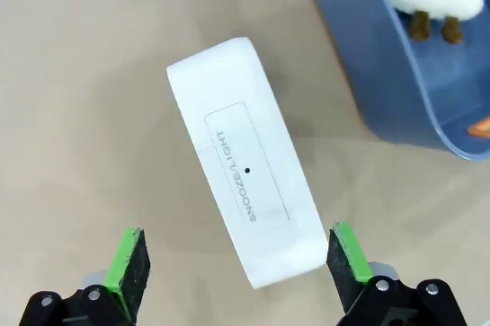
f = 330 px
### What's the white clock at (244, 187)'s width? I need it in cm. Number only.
4.6

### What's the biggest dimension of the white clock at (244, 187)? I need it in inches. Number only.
5.1

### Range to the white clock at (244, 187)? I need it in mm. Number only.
159

